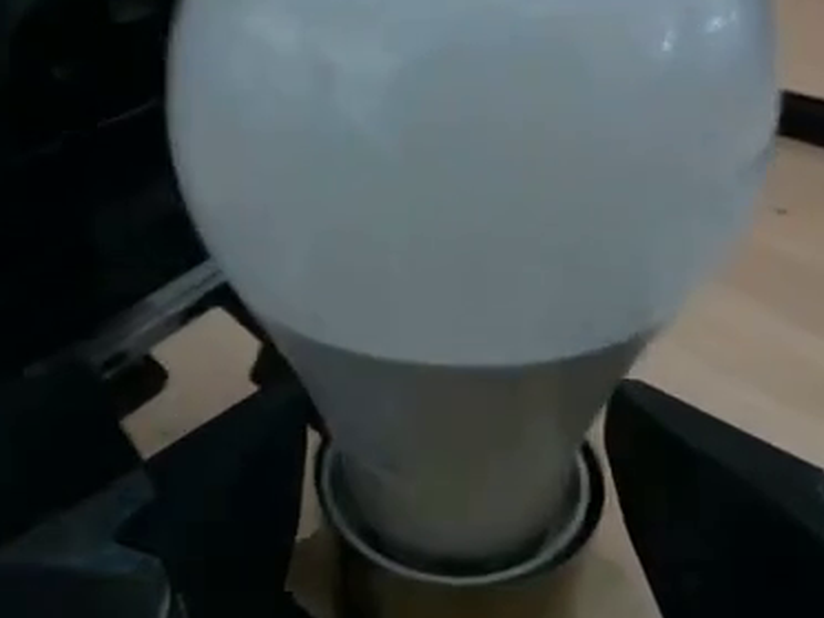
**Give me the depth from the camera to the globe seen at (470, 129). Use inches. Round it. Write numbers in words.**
two inches

